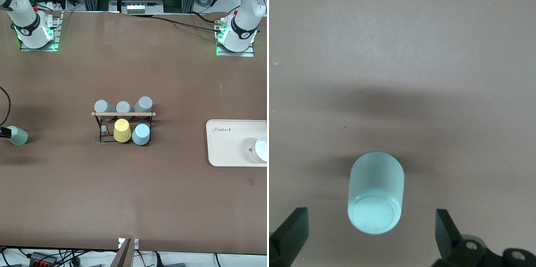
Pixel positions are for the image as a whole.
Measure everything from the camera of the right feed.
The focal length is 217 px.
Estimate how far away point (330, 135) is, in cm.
28.4
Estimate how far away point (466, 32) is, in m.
0.249
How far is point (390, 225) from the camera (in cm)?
23.0
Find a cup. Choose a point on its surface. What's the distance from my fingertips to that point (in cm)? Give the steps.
Where the fingertips would meet: pixel (374, 214), depth ~ 16.4 cm
Cup: pixel (376, 191), depth ~ 21.8 cm
Ahead = object depth - fingertip depth = 21.8 - 16.4 = 5.4 cm
Right of the fingertips ~ -0.1 cm
Down from the fingertips ~ -0.4 cm
Total distance = sqrt(ahead**2 + right**2 + down**2) = sqrt(5.4**2 + (-0.1)**2 + (-0.4)**2) = 5.4 cm
